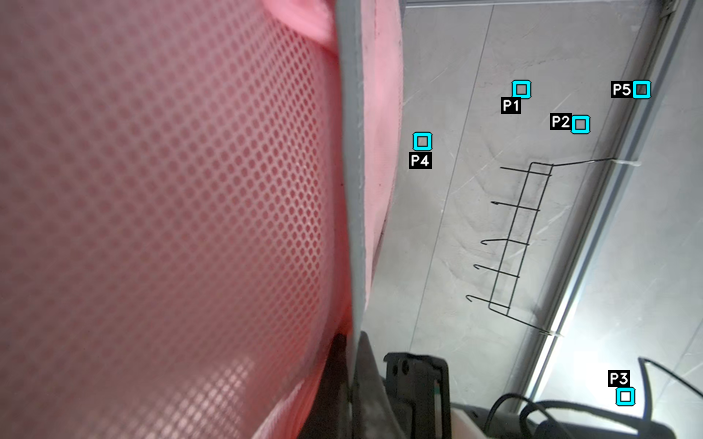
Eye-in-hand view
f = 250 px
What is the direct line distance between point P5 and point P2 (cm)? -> 9.2
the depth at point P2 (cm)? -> 50.4
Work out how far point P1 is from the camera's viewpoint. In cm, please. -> 53.5
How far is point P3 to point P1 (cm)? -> 67.1
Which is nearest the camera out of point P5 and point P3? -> point P5
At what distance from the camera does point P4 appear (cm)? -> 63.7
